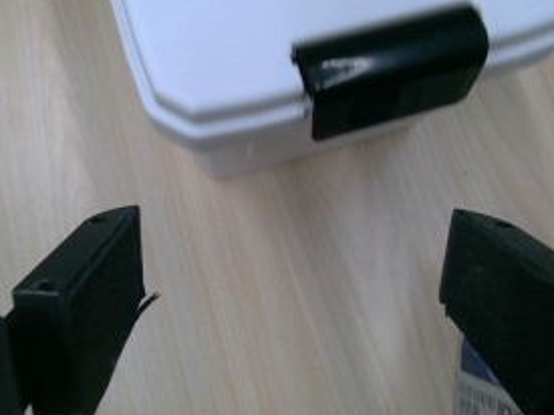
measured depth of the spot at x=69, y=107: 28.3 centimeters
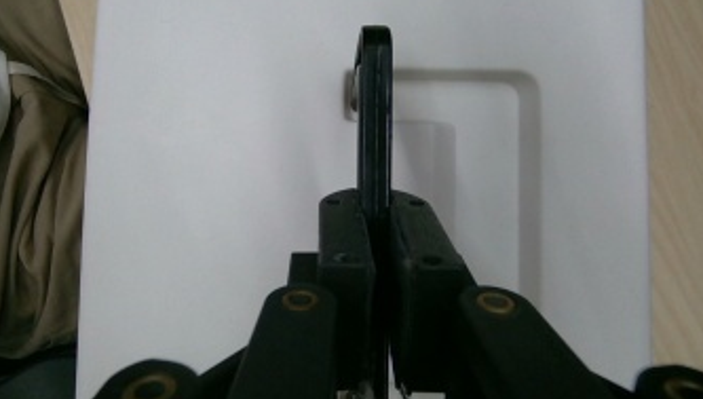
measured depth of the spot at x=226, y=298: 14.3 centimeters
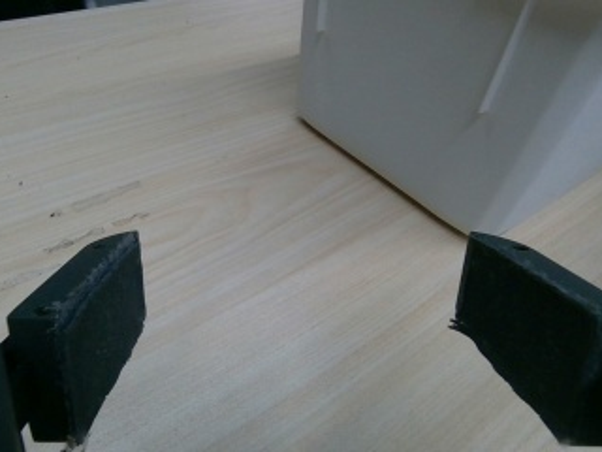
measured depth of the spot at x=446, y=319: 18.5 centimeters
